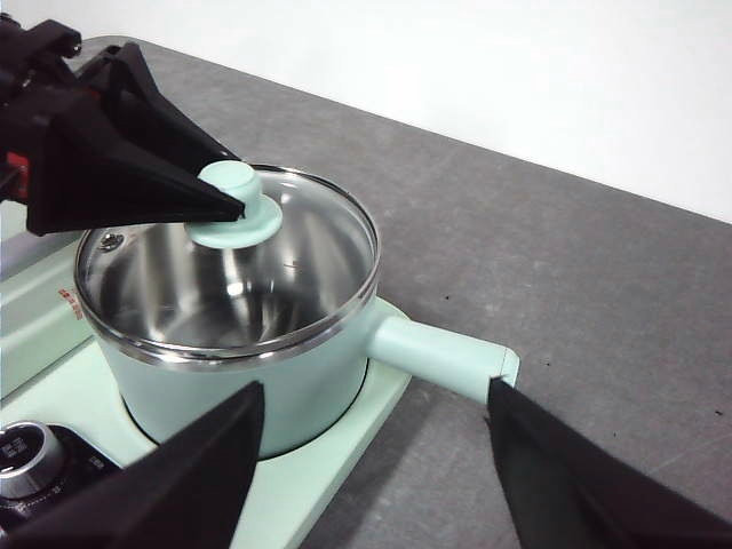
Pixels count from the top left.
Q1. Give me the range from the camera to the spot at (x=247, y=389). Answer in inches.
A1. 4.5

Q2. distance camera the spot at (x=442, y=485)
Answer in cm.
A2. 33.6

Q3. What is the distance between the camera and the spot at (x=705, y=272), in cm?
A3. 51.6

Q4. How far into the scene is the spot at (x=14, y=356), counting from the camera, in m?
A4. 0.295

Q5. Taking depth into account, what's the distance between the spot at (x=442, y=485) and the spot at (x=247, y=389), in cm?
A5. 25.8

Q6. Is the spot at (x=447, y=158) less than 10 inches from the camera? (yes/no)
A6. no

